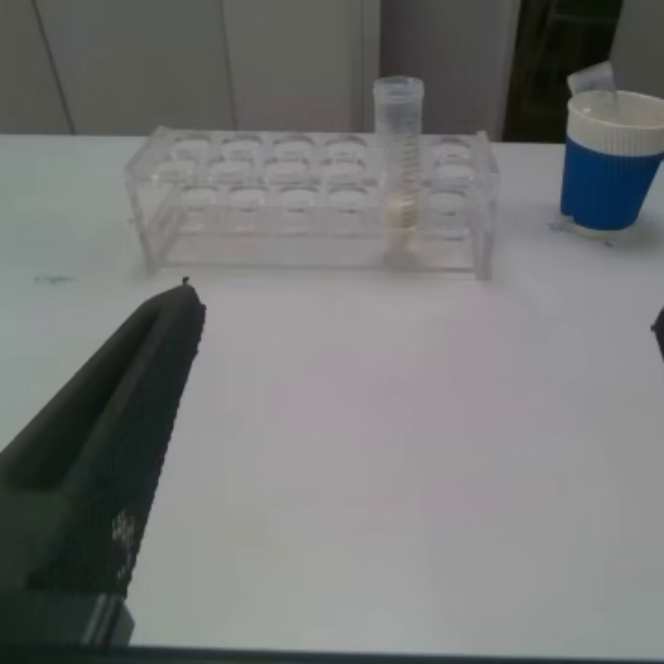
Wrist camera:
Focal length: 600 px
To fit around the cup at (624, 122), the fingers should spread 2.5 inches.
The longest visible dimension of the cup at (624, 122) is 4.0 inches.
